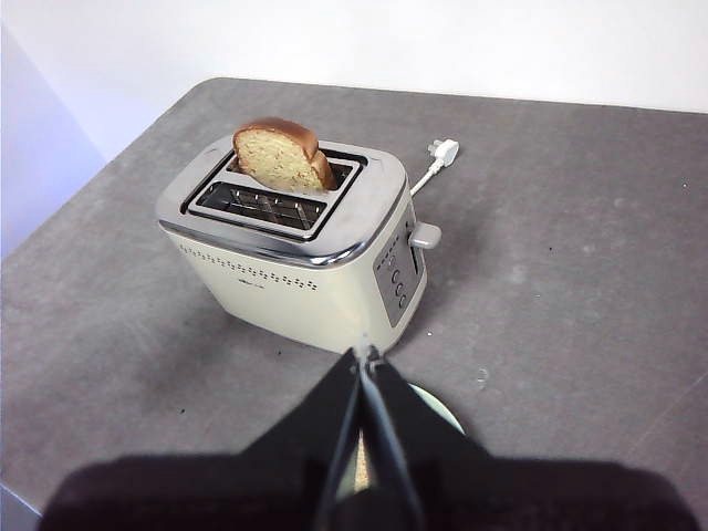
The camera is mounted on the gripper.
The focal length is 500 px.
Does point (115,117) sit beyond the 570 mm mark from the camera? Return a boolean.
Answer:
true
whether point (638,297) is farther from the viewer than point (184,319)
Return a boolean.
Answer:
false
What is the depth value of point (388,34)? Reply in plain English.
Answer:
Looks like 816 mm.
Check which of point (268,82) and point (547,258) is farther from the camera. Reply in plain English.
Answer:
Probably point (268,82).
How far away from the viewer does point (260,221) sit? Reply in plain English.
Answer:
About 456 mm from the camera.
